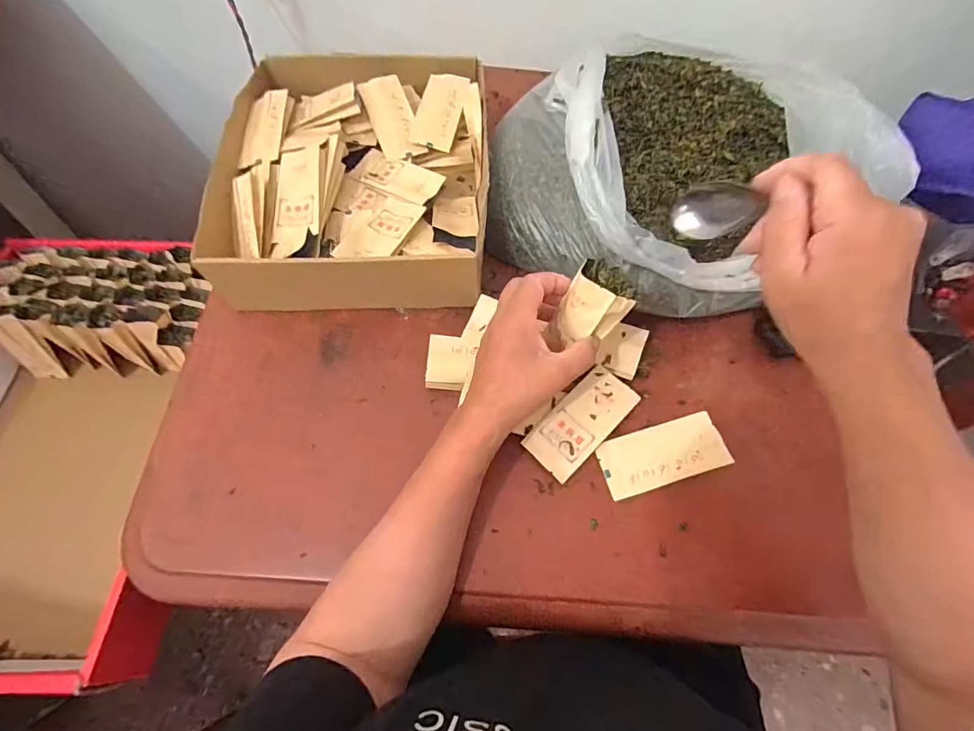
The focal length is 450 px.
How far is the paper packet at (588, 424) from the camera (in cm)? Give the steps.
Edges: (619, 379), (540, 464)
Actual size ≈ 10.7 cm
Size in pixels = √((619 - 540)² + (464 - 379)²) = 116 px
Distance = focal length · actual size / size in pixels = 450 · 10.7 / 116 = 41.5 cm
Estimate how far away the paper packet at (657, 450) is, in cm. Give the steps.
Edges: (602, 473), (721, 435)
Actual size ≈ 11.2 cm
Size in pixels = √((721 - 602)² + (473 - 435)²) = 125 px
Distance = focal length · actual size / size in pixels = 450 · 11.2 / 125 = 40.3 cm
